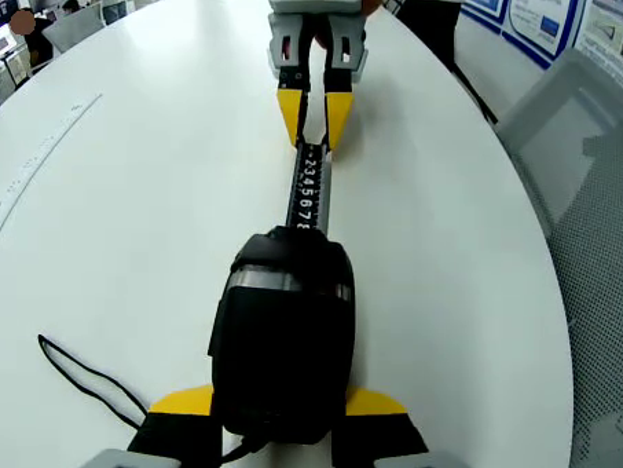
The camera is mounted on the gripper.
Tell me whether the point at (512,92) is closer to the camera than the case at (282,335). Yes or no?
no
As seen in the photo, which lies farther from the camera: the point at (74,145) or the point at (140,211)?
point at (74,145)
The point at (444,77) is how far from the camera? Use centimetres.
40.3
Which is farther away in this picture, the point at (370,366) or the point at (238,106)?
point at (238,106)
Work out how far the point at (380,37) is from the camera's viewpoint. Use centimetres.
50.6
What distance is there between the point at (380,37) and the case at (282,335)? Use centimetres.
63.8
